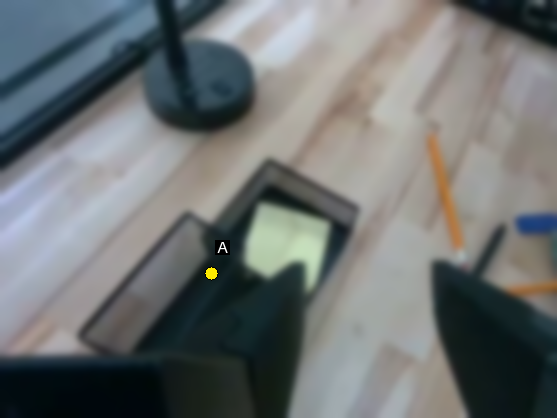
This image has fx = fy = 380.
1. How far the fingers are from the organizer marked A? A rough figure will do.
27 centimetres
